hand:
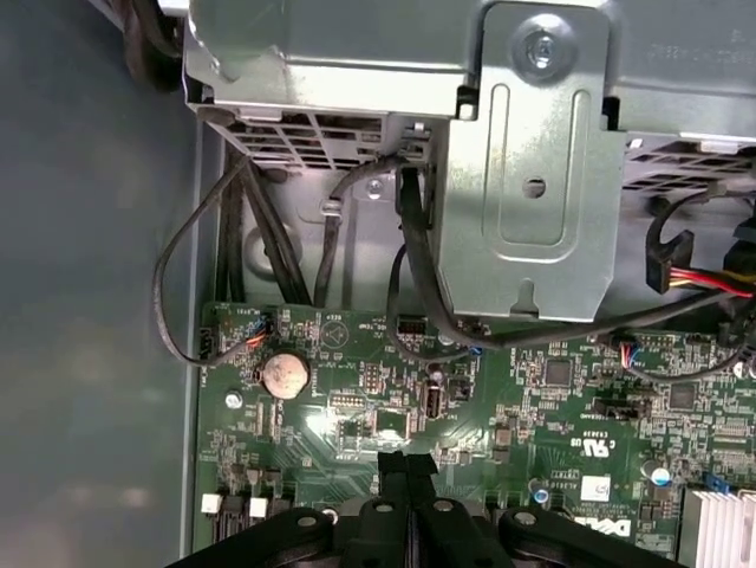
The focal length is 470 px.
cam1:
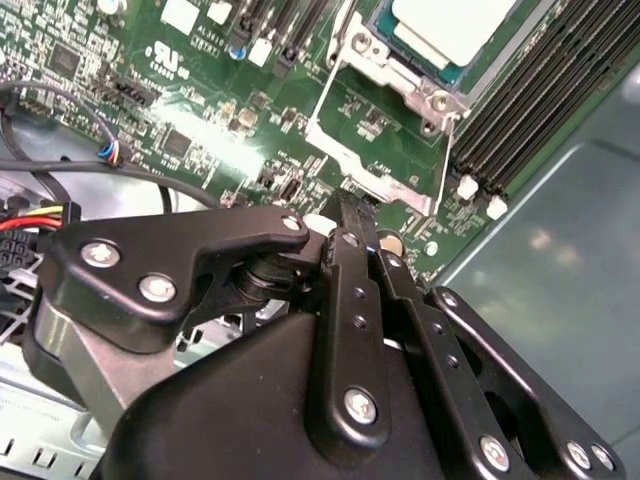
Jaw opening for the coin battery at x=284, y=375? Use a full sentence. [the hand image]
The width across the coin battery at x=284, y=375 works out to 2.1 cm.
